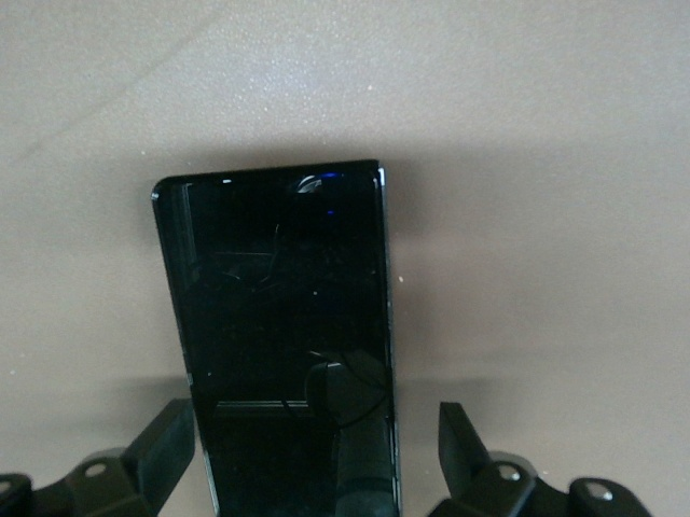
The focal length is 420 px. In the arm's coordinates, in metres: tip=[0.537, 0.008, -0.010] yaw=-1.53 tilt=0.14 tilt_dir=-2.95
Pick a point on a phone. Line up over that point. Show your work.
Phone: pixel (276, 252)
Going straight down, the gripper lands at: (320, 411)
Gap right in the picture ≈ -0.010 m
Gap up in the picture ≈ 0.069 m
Picture right, in the arm's axes = (cos(yaw), sin(yaw)) = (cos(-1.53), sin(-1.53)) = (0.041, -0.999)
Picture up, in the arm's axes = (-sin(yaw), cos(yaw)) = (0.999, 0.041)
Move = gap right × picture right + gap up × picture up = -0.010 × (0.041, -0.999) + 0.069 × (0.999, 0.041) = (0.069, 0.013) m
New position = tip + move = (0.537, 0.008) + (0.069, 0.013) = (0.606, 0.021) m
Distance to move = √(0.069² + 0.013²) = 0.070 m
Lined up before moving (within 0.02 m)? 0.070 ≥ 0.02, so no
